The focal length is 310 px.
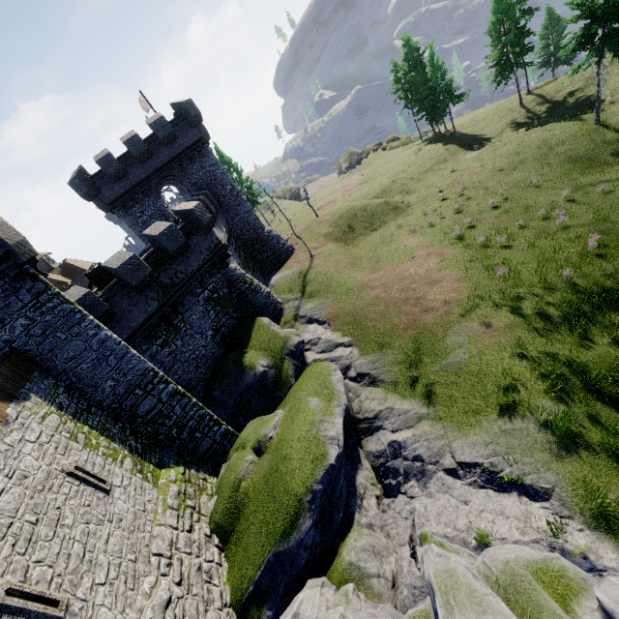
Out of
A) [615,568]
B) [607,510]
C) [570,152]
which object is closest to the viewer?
[615,568]

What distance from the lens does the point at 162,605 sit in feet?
27.1

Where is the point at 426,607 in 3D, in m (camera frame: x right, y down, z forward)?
(2.66, 6.81, 7.07)

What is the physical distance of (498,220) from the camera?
22141mm

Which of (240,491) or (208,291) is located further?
(208,291)

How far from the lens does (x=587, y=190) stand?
21.2 metres

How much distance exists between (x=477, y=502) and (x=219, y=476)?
10.8 meters

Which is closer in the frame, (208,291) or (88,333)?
(88,333)

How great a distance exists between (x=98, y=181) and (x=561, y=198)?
3441 centimetres

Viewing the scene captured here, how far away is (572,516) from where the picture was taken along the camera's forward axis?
787 cm

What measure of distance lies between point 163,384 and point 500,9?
1943 inches

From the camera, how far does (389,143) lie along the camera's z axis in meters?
56.2

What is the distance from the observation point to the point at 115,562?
8.34 metres

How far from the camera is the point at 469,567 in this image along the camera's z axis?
241 inches

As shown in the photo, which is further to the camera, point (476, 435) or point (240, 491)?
point (240, 491)

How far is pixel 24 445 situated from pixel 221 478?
7.61m

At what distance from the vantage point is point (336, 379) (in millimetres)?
16516

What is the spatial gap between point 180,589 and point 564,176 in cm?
3237

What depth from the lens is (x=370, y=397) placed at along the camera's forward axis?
51.9 ft

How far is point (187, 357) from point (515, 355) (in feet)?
59.3

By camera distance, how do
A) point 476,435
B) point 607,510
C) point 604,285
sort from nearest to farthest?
point 607,510 < point 476,435 < point 604,285

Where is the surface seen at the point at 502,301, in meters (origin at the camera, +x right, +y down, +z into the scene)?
(9.30, -0.40, 14.91)

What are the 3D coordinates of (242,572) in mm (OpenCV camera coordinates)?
(-2245, 8769, 10336)
